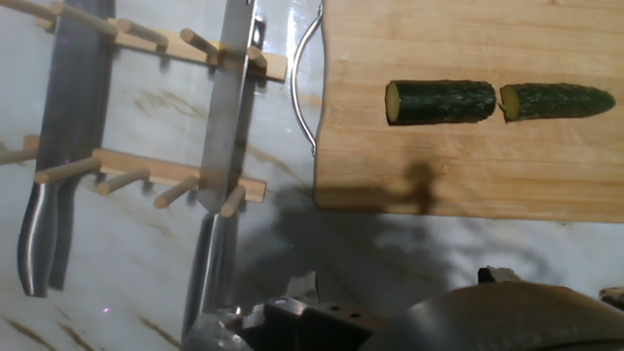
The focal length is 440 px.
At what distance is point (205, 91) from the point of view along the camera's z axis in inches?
15.80

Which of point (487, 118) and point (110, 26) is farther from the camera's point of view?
point (487, 118)

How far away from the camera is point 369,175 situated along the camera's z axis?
40.6cm

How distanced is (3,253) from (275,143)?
27.3cm

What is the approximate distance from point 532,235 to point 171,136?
36.4 centimetres

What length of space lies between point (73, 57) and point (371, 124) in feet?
0.828

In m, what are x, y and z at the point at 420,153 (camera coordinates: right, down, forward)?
(0.094, -0.023, 0.407)

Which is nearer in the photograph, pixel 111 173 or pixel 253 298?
pixel 111 173

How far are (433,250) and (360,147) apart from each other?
0.130 metres

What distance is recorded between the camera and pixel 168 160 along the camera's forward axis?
0.408 metres

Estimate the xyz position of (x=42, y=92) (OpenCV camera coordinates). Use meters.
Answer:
(-0.243, -0.076, 0.390)

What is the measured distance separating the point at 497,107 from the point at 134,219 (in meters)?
0.353

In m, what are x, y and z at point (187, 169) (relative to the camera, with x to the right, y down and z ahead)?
(-0.116, -0.008, 0.393)

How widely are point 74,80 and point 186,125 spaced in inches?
3.72

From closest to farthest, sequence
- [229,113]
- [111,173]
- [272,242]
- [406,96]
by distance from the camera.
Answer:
[229,113] < [406,96] < [111,173] < [272,242]

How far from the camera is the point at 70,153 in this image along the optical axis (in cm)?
36.9

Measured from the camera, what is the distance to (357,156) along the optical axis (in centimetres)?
40.3

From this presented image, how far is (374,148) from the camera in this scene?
40.3cm

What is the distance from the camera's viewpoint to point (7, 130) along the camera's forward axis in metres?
0.392

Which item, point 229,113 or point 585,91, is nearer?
point 229,113

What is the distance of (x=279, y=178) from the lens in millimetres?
419

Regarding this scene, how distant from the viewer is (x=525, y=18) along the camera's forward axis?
0.396 meters

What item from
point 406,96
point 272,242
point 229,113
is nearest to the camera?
point 229,113
